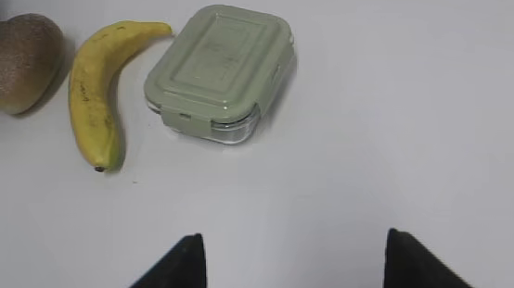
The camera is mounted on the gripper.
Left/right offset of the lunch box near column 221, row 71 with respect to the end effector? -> 59 mm left.
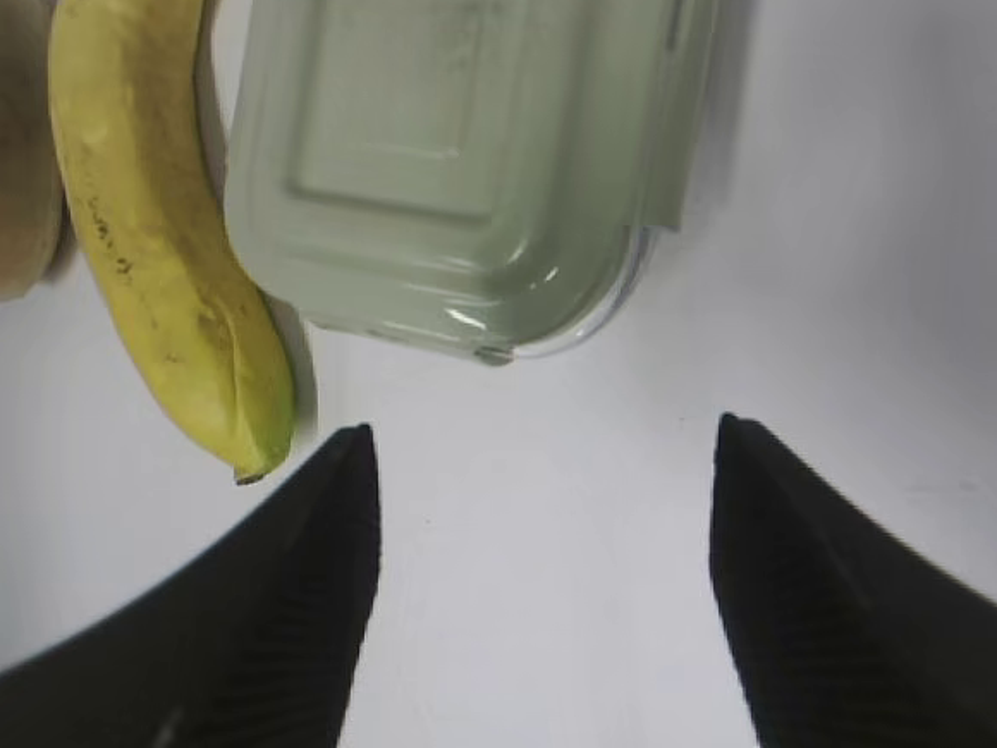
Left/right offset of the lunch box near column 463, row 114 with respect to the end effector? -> 14 mm left.
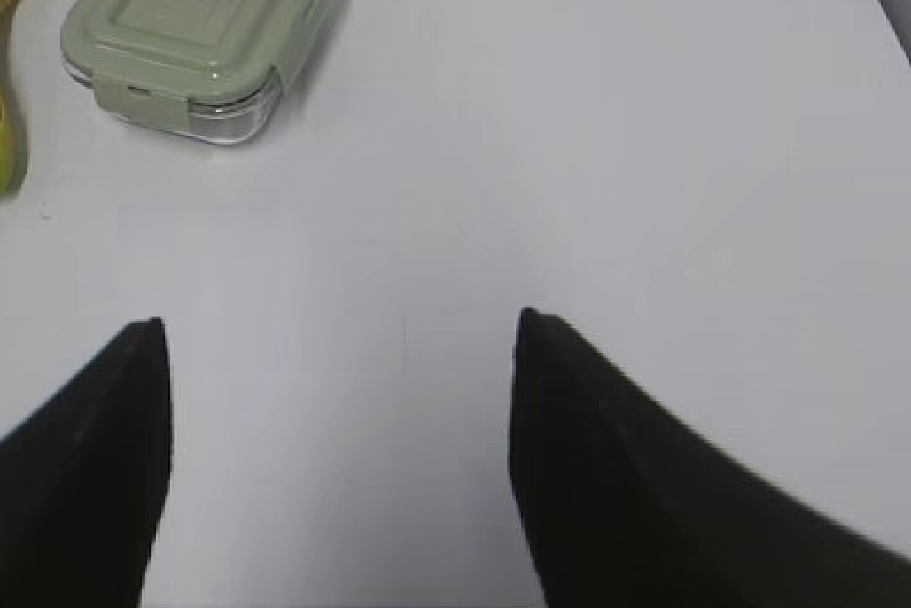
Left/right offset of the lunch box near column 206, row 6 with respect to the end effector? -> 56 mm left.
